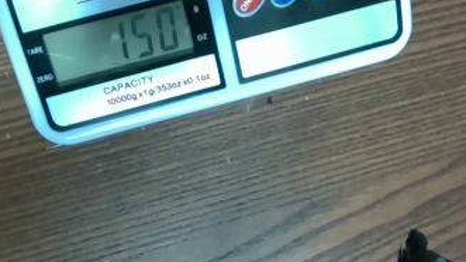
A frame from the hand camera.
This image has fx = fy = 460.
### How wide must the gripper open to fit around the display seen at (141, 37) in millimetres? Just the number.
19

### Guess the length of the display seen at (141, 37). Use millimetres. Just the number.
51

